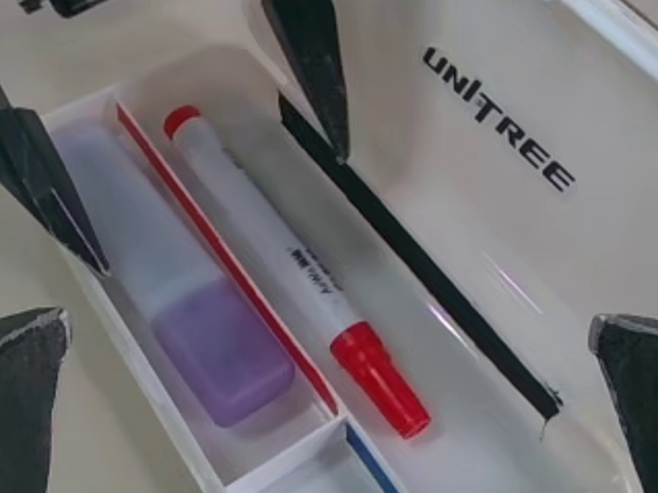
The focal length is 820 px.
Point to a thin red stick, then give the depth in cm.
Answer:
[252,298], 23.1 cm

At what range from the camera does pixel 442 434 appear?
0.729 ft

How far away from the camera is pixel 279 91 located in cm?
28.2

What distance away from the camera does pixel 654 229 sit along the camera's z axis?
0.18 metres

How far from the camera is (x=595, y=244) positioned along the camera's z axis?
0.646 ft

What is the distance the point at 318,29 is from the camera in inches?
8.93

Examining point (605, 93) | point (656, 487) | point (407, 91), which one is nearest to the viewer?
point (656, 487)

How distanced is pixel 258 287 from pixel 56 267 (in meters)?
0.06

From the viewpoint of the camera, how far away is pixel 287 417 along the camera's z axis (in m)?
0.22

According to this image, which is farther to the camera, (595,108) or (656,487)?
(595,108)

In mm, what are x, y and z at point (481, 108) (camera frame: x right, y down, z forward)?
(38, -35, 208)

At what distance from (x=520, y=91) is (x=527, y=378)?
8.3cm

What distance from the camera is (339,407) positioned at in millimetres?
218

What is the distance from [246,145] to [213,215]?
0.03 meters

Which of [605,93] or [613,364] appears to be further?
[605,93]

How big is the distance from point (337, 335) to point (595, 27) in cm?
10.9

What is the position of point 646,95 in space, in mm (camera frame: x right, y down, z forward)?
(61, -29, 163)

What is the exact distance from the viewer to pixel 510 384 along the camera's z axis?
23.1cm
